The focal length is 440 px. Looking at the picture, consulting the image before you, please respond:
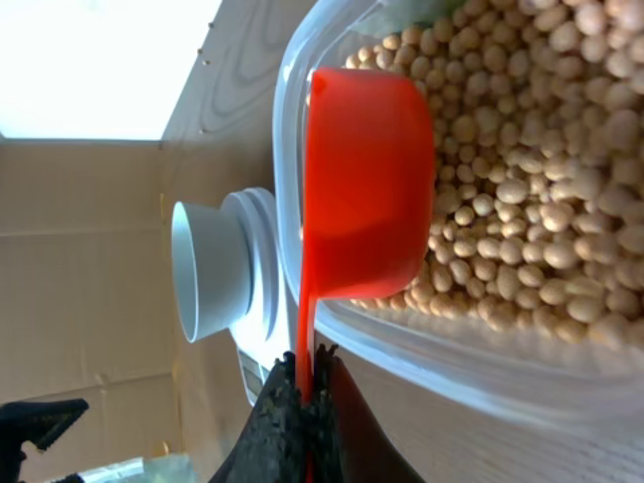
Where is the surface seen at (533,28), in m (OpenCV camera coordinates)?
(0.049, -0.049, 0.103)

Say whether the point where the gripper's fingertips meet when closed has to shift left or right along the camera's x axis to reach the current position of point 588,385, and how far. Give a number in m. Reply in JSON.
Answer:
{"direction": "right", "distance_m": 0.052}

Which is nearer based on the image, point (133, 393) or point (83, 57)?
point (83, 57)

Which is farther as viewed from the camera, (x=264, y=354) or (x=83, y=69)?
(x=83, y=69)

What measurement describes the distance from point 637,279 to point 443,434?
0.509 ft

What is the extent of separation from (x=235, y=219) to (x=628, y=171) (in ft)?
0.962

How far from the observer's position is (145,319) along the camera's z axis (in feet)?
3.575

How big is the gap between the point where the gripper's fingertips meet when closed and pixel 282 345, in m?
0.253

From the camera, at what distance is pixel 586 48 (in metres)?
0.092

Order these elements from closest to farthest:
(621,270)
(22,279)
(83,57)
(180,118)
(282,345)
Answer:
(621,270), (282,345), (83,57), (180,118), (22,279)

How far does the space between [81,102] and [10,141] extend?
1.015 ft

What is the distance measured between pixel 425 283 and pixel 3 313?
44.14 inches

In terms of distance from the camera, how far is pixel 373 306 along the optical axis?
0.155m

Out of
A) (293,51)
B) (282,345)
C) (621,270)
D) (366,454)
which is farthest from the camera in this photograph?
(282,345)

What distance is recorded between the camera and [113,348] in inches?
41.50

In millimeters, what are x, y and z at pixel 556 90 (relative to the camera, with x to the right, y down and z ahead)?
(51, -33, 98)

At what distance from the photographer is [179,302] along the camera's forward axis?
405mm

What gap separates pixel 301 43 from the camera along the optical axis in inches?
6.25

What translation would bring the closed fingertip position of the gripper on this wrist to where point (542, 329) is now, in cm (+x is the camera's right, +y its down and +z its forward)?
(5.7, -1.4, 0.9)

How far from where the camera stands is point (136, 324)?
3.536ft

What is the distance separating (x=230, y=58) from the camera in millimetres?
486

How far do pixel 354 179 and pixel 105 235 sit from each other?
1.095 meters

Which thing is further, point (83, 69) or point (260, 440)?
point (83, 69)

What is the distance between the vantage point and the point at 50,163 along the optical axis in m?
0.988

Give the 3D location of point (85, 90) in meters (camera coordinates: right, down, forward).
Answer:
(-0.419, -0.267, 0.741)

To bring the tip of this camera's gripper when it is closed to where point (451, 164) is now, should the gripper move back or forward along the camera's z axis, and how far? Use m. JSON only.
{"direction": "forward", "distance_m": 0.034}

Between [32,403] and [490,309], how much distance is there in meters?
0.497
